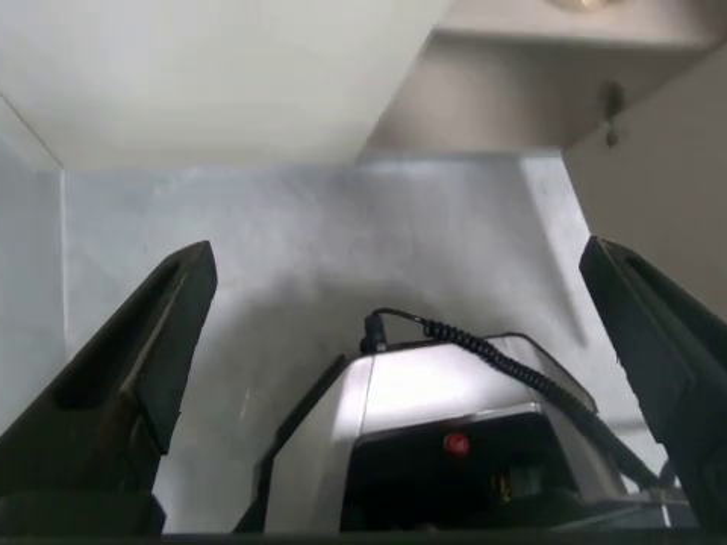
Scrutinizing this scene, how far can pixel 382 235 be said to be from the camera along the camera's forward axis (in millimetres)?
854

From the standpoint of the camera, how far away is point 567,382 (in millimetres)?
621

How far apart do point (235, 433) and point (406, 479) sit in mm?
295

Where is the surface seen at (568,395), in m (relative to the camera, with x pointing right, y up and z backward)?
(0.254, -0.153, -0.609)

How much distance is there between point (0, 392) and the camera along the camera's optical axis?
0.504 metres

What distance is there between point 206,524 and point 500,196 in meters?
0.742

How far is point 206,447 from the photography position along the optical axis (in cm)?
73.5

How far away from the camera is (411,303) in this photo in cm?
85.4

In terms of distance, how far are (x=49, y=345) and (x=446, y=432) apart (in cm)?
51.3

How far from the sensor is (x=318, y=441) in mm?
533

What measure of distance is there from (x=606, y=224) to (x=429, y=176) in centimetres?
31.1

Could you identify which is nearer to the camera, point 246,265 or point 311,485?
point 311,485

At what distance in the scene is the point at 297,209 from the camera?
81.3 centimetres

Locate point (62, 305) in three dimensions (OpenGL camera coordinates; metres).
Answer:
(-0.420, -0.045, -0.691)

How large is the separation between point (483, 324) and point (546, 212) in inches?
10.33

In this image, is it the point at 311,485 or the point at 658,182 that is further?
the point at 658,182

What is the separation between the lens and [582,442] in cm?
62.2

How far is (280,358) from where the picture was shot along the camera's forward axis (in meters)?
0.778

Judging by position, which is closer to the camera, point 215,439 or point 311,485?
point 311,485

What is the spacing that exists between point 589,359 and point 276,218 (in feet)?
2.155

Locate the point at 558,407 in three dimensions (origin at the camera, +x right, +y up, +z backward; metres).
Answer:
(0.245, -0.170, -0.620)
